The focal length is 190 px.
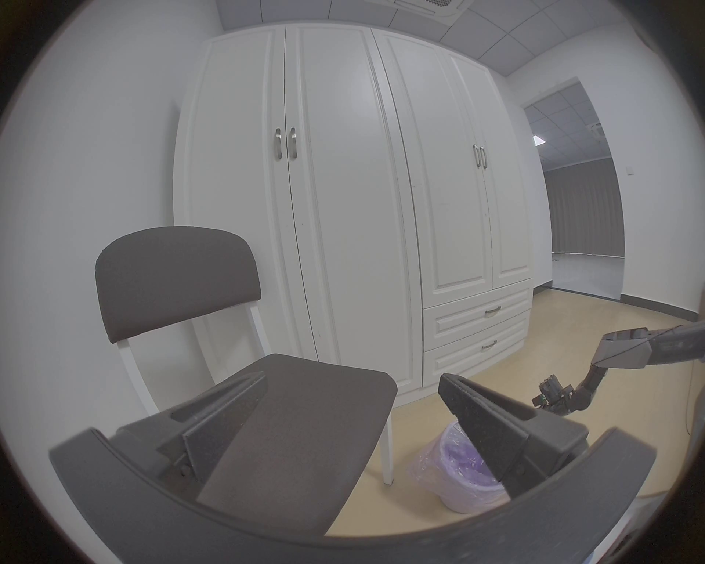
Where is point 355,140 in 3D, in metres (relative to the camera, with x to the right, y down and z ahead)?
(0.012, -0.468, 0.539)

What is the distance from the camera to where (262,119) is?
46.2 centimetres

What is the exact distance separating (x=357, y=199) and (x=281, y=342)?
519mm

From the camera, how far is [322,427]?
23.7 cm

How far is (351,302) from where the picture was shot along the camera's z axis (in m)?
0.613

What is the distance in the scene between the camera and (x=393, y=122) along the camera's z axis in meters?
0.553

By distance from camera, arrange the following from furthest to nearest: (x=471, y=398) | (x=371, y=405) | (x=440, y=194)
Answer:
(x=440, y=194), (x=371, y=405), (x=471, y=398)

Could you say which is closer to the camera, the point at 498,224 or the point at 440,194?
the point at 440,194

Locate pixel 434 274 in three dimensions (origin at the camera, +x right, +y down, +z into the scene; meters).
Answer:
(0.302, -0.029, 0.669)

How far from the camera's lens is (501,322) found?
0.799 m

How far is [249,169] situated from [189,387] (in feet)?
2.925

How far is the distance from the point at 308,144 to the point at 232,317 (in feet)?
1.949

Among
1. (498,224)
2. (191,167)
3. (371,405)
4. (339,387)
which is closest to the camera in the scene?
(371,405)

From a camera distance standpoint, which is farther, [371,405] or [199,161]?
[199,161]

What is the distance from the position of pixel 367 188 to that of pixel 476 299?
634 millimetres

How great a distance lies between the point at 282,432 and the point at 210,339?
1.529ft

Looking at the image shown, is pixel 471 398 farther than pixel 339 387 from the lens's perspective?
No

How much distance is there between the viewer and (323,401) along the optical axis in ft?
0.968

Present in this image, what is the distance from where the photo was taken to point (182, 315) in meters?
0.314

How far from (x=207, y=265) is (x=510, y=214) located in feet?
3.923

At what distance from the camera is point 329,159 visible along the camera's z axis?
533 millimetres

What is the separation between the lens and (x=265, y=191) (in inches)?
19.93

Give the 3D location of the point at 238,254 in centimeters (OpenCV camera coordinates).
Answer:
(-29.5, -7.5, 45.2)
